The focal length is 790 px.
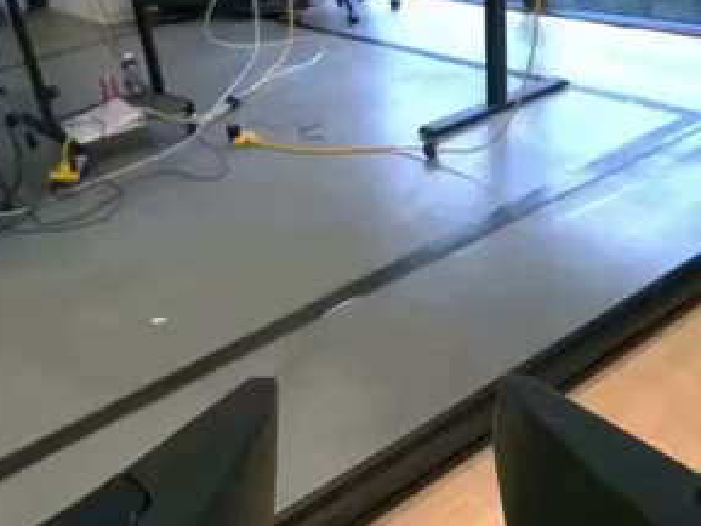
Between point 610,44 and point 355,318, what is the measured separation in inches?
96.75

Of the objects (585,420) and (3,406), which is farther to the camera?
(3,406)

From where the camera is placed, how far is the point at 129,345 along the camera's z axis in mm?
2108

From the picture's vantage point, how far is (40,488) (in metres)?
1.66

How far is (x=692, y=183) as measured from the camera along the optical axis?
8.411 ft

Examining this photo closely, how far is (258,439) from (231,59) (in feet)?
14.83

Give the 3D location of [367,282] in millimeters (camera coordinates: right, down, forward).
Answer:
(45, 56, 2263)

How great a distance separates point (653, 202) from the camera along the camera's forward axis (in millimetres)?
2479

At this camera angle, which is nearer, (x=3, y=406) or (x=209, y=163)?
(x=3, y=406)

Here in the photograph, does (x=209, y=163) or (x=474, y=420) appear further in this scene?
(x=209, y=163)

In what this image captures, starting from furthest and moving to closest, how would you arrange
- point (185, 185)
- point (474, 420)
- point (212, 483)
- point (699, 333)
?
point (185, 185), point (699, 333), point (474, 420), point (212, 483)

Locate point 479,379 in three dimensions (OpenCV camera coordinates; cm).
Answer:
(29.4, 27.0, 182.3)

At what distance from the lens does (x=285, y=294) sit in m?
2.25

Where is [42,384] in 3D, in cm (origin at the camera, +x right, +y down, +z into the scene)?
(-80.0, 31.4, 199.3)

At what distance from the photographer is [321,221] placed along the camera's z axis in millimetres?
2618

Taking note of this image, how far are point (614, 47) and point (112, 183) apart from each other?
2.45m

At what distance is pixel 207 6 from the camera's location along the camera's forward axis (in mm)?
4907

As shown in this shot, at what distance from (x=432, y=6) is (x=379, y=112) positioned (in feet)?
5.78

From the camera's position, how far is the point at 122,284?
2409 millimetres

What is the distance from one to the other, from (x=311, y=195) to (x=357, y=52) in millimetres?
1662

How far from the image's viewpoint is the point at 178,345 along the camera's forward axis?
2083mm

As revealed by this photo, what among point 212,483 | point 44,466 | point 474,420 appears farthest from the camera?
point 44,466

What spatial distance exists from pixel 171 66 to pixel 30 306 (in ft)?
7.83
